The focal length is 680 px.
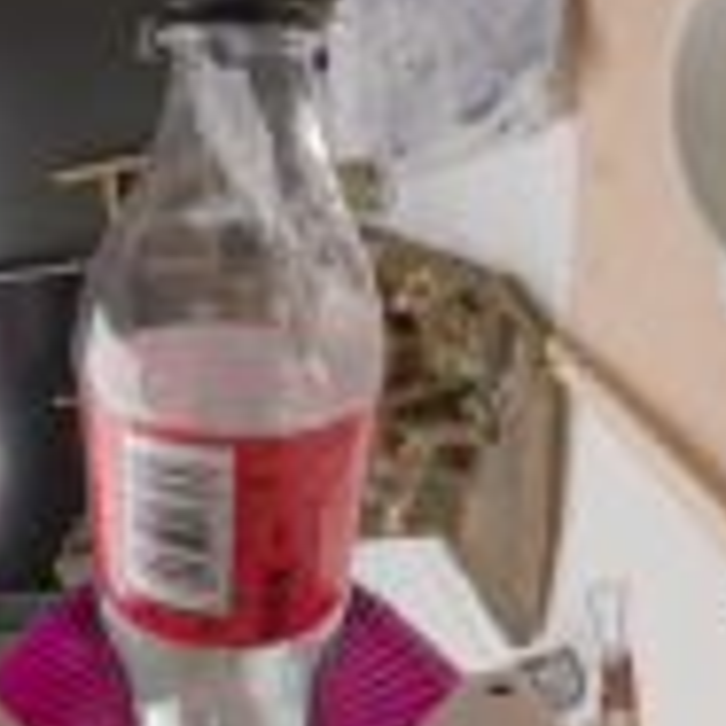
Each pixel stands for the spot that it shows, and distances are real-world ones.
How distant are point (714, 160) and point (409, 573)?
30.43 inches

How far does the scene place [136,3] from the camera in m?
2.001

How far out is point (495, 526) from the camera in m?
0.513

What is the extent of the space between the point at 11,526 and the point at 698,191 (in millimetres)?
2899

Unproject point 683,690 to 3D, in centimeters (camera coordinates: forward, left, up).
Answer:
(32.9, -19.7, -19.0)

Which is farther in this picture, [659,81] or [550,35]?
[550,35]

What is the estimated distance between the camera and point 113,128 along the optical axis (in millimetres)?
2147

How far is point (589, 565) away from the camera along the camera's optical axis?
0.440m

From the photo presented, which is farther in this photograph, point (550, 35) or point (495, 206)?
point (495, 206)

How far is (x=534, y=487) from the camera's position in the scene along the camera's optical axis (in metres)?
0.451

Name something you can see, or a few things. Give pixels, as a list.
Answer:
- bottle [222,347]

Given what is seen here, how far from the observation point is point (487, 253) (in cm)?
54.5

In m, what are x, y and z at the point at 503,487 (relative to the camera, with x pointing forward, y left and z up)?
(0.492, -0.106, -0.092)

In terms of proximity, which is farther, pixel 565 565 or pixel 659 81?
pixel 565 565

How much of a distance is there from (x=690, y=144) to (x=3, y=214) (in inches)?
95.68

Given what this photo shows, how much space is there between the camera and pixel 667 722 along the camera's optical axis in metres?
0.340

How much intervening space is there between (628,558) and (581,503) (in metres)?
0.061

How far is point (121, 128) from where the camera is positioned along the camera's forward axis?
2155 millimetres
